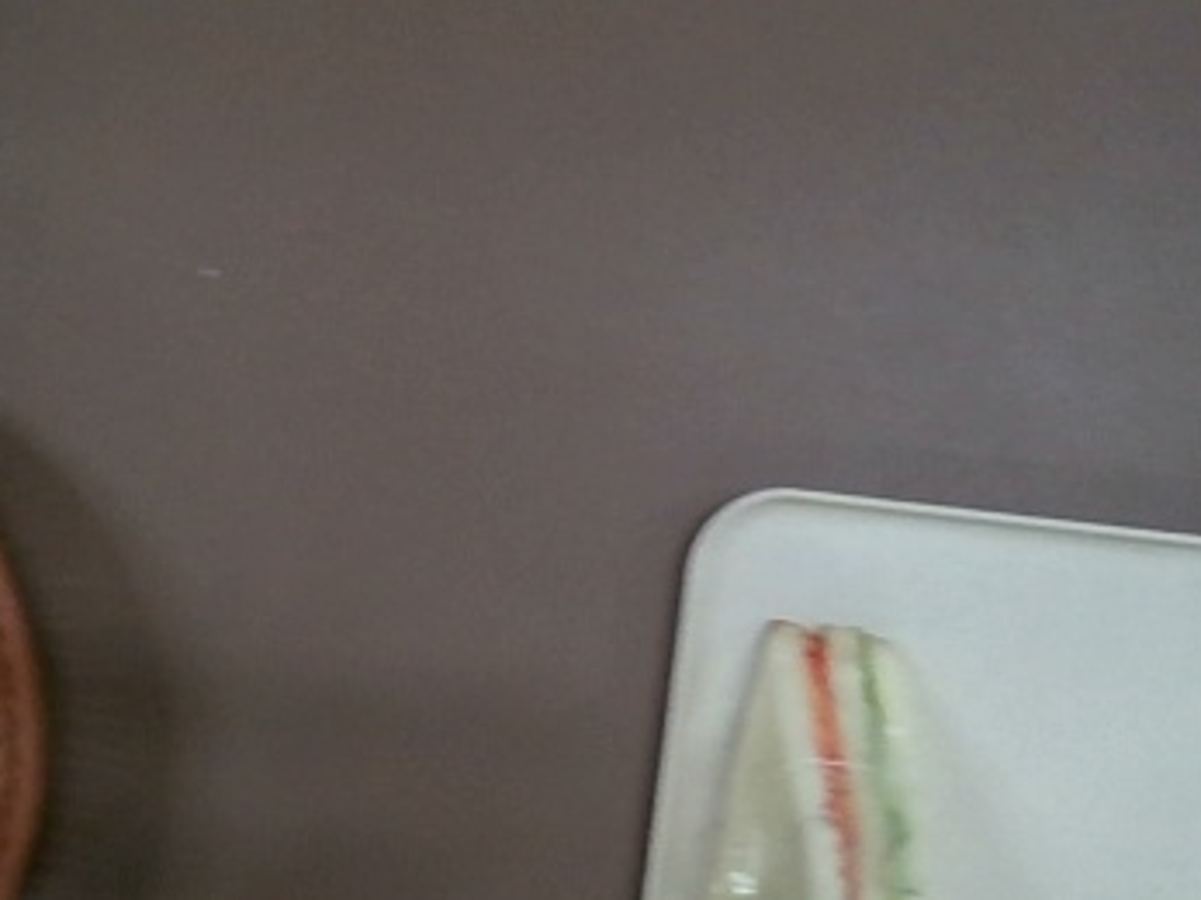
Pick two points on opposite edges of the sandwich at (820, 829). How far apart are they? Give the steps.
Physical span ≈ 7.3 cm
Edges: (718, 829), (918, 829)
Span in pixels = 918 - 718 = 200 px
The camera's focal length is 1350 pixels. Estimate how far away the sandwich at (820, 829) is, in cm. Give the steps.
Depth = focal length × physical span / span in pixels = 1350 × 7.3 / 200 = 49.3 cm
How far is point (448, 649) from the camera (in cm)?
51.2
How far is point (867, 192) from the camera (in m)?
0.477
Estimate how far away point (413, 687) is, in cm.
51.5
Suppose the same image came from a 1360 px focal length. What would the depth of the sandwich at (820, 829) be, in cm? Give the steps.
Depth = focal length × physical span / span in pixels = 1360 × 7.3 / 200 = 49.6 cm
